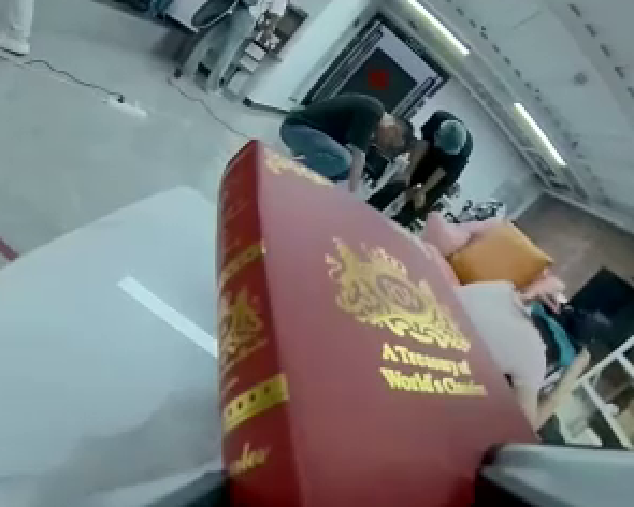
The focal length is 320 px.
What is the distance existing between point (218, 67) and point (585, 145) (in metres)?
4.829

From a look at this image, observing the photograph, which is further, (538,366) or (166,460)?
(538,366)

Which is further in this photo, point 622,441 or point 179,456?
point 622,441

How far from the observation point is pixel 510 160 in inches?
207.29

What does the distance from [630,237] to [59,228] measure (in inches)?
225.51

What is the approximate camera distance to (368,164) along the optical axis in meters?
3.075

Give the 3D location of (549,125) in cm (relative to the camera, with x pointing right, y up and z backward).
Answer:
(339.8, 207.1, -415.1)

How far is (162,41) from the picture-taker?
307.1 centimetres

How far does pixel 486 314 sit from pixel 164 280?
0.833m

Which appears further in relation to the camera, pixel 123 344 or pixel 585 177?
pixel 585 177

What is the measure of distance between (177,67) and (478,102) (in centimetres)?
462.5

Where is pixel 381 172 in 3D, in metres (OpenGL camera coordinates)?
(0.608, 0.788, -3.106)

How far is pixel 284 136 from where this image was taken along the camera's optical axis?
2.079 metres

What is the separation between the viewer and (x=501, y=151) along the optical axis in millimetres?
5258

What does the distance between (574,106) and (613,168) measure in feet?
3.542

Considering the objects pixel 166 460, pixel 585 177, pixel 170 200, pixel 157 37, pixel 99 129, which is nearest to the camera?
pixel 166 460

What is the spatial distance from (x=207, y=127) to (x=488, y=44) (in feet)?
13.482

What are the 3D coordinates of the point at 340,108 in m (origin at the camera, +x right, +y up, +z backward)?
(0.131, 0.883, -1.937)

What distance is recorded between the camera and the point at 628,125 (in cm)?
259.8

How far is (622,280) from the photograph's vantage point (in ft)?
9.159

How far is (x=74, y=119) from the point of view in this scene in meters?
1.194

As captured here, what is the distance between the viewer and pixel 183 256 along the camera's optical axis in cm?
32.8

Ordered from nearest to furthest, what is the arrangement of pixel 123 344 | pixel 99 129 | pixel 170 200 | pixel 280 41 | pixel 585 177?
pixel 123 344, pixel 170 200, pixel 99 129, pixel 280 41, pixel 585 177
